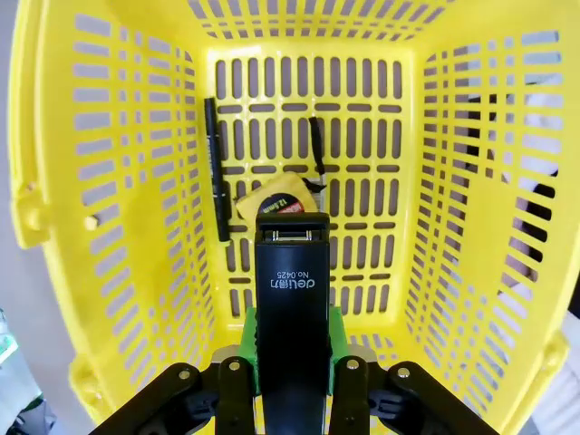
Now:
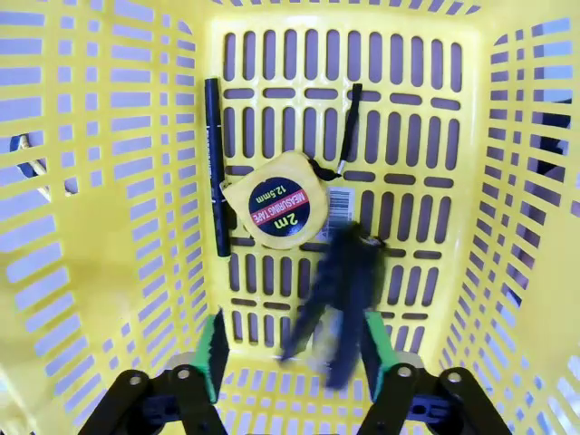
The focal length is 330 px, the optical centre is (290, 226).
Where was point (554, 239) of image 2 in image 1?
[479, 197]
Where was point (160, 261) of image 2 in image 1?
[180, 245]
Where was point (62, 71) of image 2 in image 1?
[121, 93]
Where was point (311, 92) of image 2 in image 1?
[287, 106]
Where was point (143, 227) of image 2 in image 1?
[170, 217]
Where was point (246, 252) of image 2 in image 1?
[241, 237]
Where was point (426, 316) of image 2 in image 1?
[389, 275]
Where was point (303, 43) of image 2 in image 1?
[279, 67]
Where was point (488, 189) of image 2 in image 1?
[426, 169]
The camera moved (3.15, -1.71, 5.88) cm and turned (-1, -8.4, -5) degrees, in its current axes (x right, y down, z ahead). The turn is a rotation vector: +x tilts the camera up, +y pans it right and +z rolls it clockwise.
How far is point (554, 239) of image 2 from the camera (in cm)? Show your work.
In image 1: (479, 197)
Lens distortion: too large to triangulate
Depth: about 11.9 cm
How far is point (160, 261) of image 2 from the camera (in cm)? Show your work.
In image 1: (180, 245)
Lens distortion: too large to triangulate
Depth: about 18.8 cm
